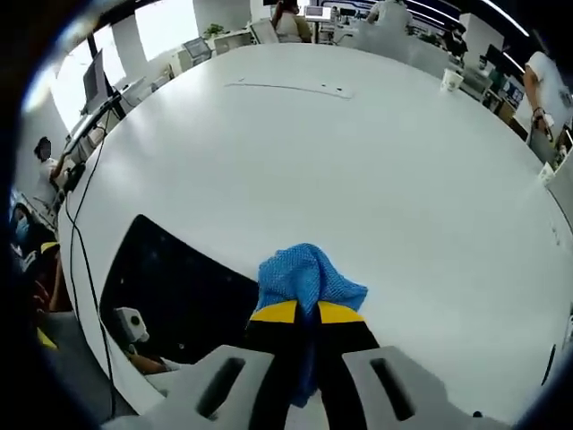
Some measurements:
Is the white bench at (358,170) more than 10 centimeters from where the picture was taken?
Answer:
Yes.
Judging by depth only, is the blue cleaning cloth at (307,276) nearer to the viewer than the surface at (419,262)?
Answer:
Yes.
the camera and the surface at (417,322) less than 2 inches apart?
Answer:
No.
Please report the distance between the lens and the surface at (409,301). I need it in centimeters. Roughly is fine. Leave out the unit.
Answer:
13
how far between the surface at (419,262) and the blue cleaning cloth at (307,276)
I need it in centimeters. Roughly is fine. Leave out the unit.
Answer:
11
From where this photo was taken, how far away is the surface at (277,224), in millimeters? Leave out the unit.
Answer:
164
